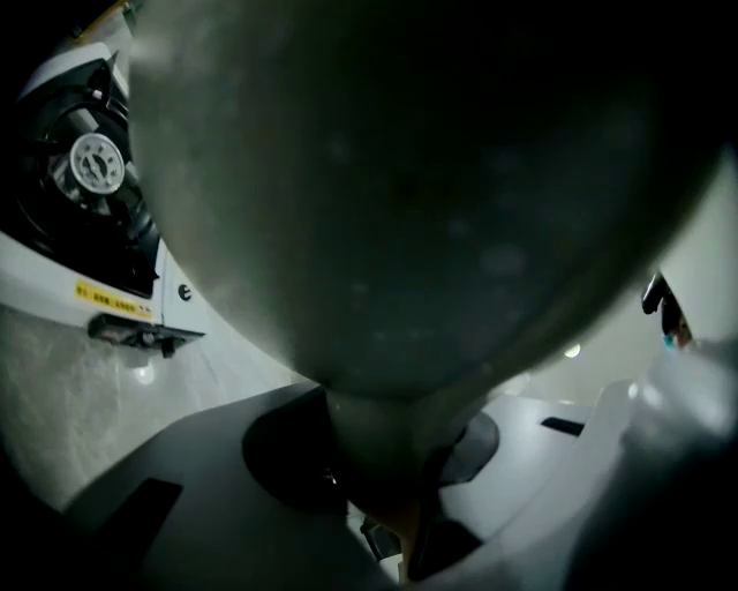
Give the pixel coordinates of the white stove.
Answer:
[81, 195]

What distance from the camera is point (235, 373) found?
304 mm

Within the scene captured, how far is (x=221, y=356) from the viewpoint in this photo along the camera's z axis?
0.280 metres

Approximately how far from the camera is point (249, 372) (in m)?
0.350

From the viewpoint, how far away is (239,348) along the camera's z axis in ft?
1.125

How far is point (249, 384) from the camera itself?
33.2 centimetres
